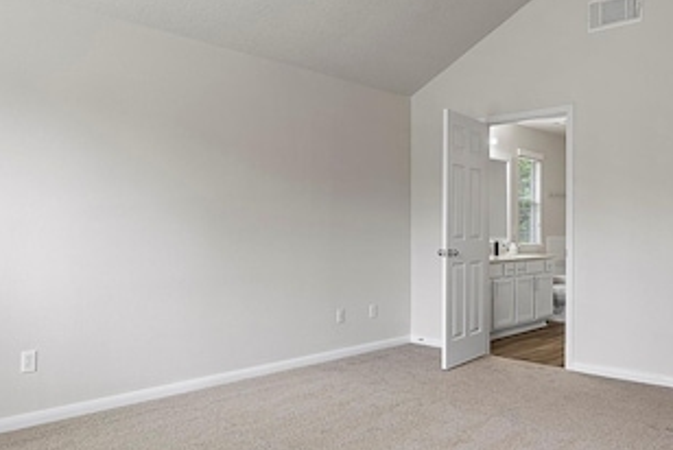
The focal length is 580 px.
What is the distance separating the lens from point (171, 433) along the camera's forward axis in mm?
3324

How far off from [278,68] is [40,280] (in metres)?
2.36

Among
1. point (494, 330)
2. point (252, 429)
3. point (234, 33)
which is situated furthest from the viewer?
point (494, 330)

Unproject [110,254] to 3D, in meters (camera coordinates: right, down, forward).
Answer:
(-1.44, 0.19, 3.80)

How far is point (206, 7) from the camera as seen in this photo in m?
3.89

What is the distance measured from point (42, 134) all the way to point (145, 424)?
5.93 feet

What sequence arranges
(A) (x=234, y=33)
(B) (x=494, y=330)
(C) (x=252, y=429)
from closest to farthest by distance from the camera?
1. (C) (x=252, y=429)
2. (A) (x=234, y=33)
3. (B) (x=494, y=330)

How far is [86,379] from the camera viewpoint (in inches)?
145

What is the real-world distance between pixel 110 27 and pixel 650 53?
3.82 m

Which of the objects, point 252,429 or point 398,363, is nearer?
point 252,429

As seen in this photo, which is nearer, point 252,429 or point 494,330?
point 252,429

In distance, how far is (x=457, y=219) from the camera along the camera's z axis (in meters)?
4.85

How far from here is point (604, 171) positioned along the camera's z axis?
4.51 metres

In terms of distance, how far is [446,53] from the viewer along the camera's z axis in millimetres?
5335

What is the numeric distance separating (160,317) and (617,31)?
402 cm

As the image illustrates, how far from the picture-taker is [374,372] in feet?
15.3

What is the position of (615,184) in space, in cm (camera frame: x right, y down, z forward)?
(217, -31, 446)

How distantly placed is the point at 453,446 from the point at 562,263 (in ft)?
20.0

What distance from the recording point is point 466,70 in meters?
5.43

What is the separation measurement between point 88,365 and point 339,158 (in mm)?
2617

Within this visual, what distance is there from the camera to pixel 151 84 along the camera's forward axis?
3974 mm

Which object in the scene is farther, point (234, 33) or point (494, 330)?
point (494, 330)

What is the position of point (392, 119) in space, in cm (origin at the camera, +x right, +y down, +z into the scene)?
(56, -104, 571)
